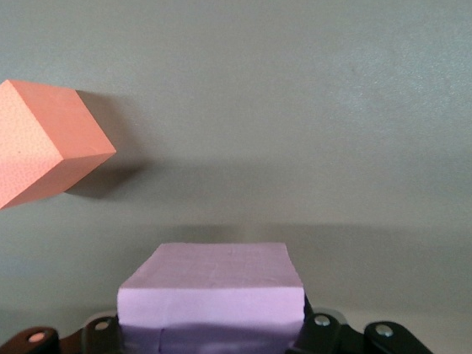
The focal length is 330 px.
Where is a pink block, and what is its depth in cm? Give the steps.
Location: (206, 306)
Opposite edges: (117, 306), (303, 306)
Size in pixels = 303 − 117 = 186 px
Actual size ≈ 6.3 cm
Depth = focal length × actual size ÷ size in pixels = 330 × 6.3 ÷ 186 = 11.2 cm
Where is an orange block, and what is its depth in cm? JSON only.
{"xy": [37, 141], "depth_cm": 19.2}
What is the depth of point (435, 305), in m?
0.234
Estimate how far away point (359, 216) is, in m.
0.234
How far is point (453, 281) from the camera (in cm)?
23.1
